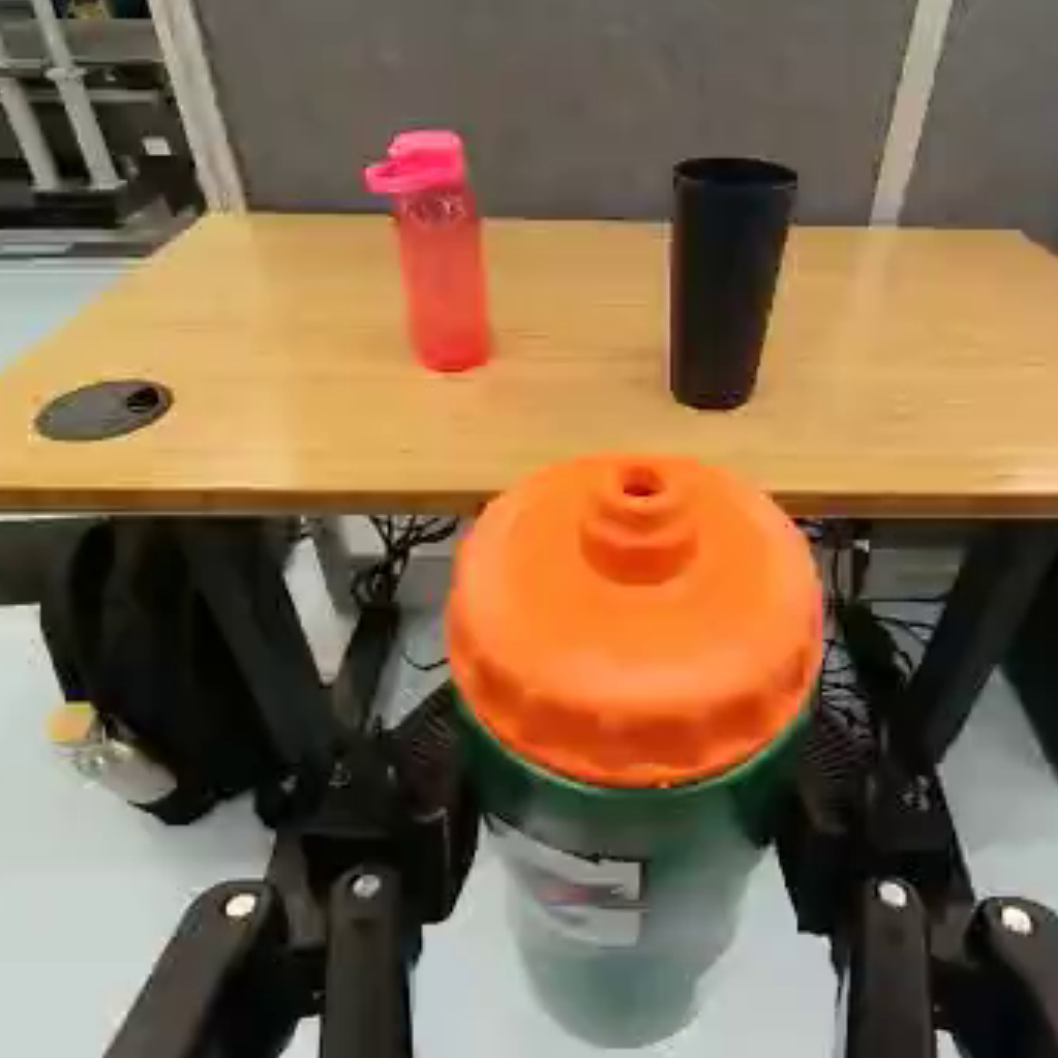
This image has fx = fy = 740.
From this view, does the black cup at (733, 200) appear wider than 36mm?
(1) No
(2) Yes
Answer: 2
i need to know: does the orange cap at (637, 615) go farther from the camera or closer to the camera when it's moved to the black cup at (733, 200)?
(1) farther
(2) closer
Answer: 1
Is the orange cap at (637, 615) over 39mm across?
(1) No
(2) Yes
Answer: 2
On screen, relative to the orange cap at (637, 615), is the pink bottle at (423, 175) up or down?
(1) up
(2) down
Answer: 1
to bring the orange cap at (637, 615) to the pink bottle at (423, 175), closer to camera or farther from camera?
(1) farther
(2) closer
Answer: 1
